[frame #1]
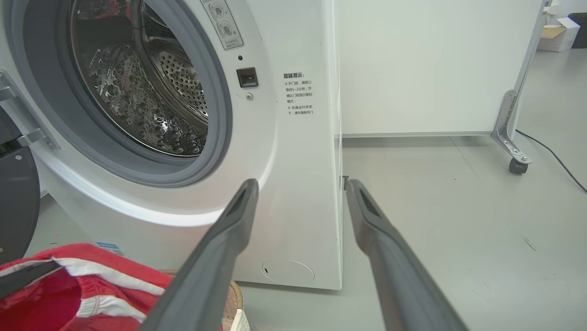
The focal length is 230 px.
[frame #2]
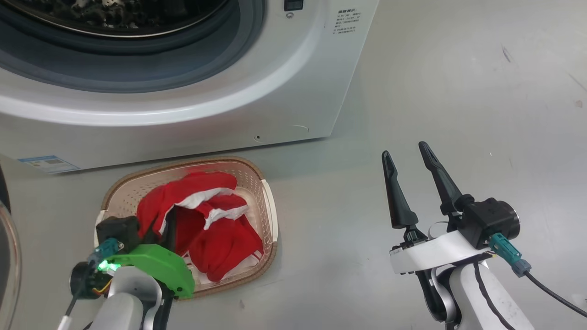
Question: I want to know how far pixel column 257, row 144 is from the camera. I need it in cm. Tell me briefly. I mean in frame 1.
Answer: Somewhere near 29.7 cm.

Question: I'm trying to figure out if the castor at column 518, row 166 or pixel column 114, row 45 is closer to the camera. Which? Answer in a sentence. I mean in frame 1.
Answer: Pretty sure it's pixel column 114, row 45.

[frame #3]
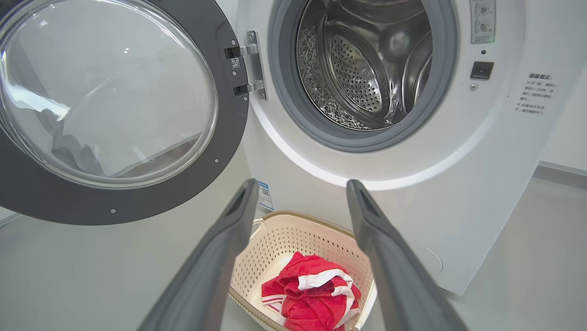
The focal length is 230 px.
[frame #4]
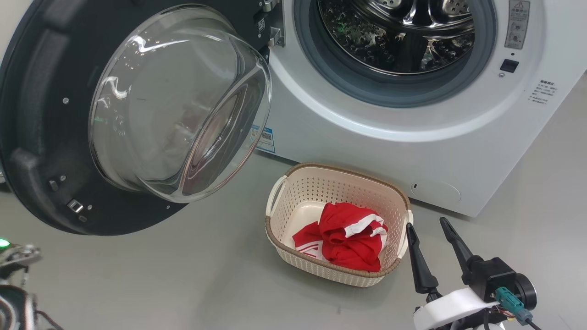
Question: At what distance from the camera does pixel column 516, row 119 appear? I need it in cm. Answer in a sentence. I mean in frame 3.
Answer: The camera is 26.0 cm from pixel column 516, row 119.

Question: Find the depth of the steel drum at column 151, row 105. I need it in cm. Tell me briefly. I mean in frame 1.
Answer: 59.0 cm from the camera.

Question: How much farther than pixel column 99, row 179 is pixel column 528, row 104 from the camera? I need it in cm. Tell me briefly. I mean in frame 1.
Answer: Around 66.9 cm deeper.

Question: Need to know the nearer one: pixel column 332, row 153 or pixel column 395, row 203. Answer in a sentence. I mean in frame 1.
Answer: Pixel column 332, row 153 is nearer the lens.

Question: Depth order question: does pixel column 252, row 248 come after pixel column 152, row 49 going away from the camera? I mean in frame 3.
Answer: Yep

